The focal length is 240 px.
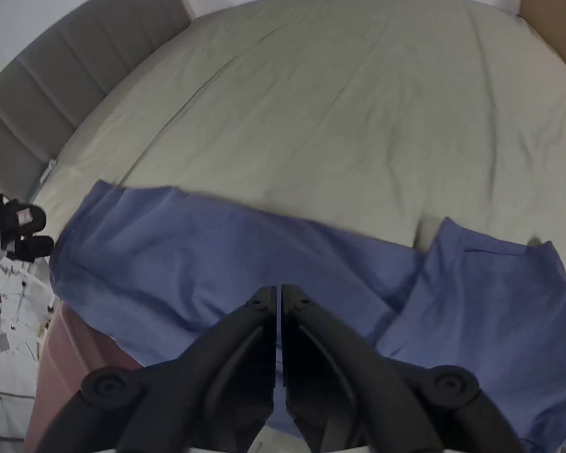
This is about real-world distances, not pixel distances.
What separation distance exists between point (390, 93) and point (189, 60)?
51.9cm

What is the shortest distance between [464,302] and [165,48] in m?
1.049

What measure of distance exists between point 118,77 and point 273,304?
0.979m

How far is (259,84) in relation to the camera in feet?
1.143

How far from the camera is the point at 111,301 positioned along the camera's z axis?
0.224 meters

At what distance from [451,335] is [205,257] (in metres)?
0.231

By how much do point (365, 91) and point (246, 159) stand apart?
19.1 cm

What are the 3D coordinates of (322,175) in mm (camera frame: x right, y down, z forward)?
(42, -52, 244)

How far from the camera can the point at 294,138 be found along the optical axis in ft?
0.904

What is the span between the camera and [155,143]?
34.8 centimetres

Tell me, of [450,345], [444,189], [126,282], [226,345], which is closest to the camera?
[226,345]

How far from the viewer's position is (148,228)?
0.860 ft

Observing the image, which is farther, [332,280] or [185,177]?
[185,177]

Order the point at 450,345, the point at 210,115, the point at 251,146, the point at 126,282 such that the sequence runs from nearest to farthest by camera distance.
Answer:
1. the point at 450,345
2. the point at 126,282
3. the point at 251,146
4. the point at 210,115

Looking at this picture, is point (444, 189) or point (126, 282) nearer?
point (444, 189)

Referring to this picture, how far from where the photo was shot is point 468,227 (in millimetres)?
182

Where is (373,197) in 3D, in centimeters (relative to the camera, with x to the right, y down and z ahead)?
(8.7, -2.6, 22.0)

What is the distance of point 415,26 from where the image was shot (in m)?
0.346

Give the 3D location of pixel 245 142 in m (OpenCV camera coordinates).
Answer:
(-0.049, -0.108, 0.293)

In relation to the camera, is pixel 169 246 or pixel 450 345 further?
pixel 169 246

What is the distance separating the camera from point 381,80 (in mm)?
287

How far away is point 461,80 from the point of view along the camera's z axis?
253 mm

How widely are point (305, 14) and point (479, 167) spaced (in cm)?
60.4
